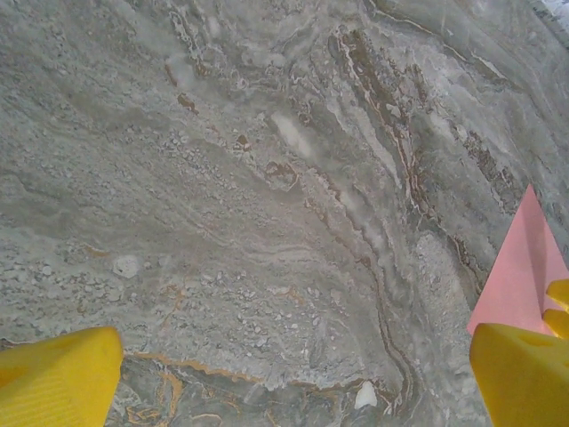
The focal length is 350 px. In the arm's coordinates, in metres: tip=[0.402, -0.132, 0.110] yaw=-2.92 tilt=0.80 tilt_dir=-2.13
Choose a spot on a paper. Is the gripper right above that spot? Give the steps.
Paper: pixel (514, 300)
Where the gripper would land: (183, 300)
Gap right in the image: about 0.346 m
Gap up in the image: about -0.033 m
Image right, in the arm's axes = (cos(yaw), sin(yaw)) = (cos(-2.92), sin(-2.92)) = (-0.976, -0.220)
Image up, in the arm's axes = (-sin(yaw), cos(yaw)) = (0.220, -0.976)
Move = gap right * image right + gap up * image up = 0.346 * (-0.976, -0.220) + (-0.033) * (0.220, -0.976) = (-0.345, -0.044) m
Goal = tip + move = (0.402, -0.132) + (-0.345, -0.044) = (0.057, -0.176) m
Length of the move = sqrt((-0.345)^2 + (-0.044)^2) = 0.348 m
Lined up (within 0.02 m)? 0.348 >= 0.02, so no
